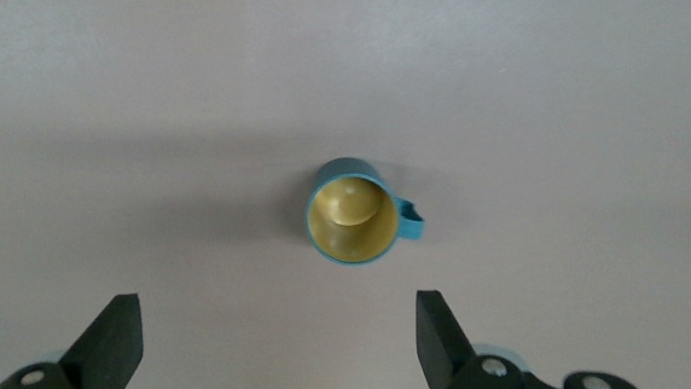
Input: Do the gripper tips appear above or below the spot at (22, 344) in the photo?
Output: above
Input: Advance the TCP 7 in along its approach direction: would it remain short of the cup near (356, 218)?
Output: yes
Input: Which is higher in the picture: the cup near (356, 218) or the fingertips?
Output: the cup near (356, 218)
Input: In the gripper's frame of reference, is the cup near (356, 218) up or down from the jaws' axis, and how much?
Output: 2.8 in down
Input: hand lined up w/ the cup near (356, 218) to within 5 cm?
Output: no
